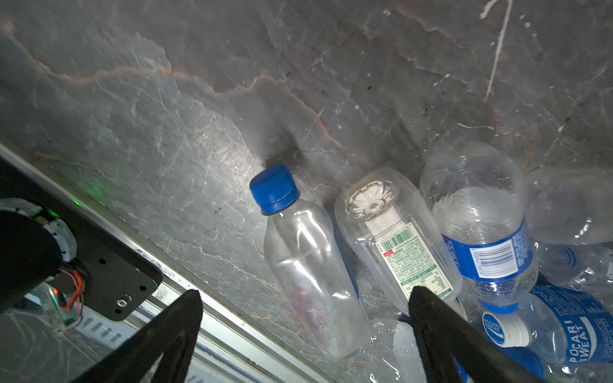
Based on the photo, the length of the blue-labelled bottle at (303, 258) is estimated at 15.1 cm.
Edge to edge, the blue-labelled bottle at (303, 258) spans 5.0 cm.
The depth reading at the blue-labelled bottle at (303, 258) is 14.8 cm.
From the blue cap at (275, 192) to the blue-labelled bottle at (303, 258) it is 4.7 cm.
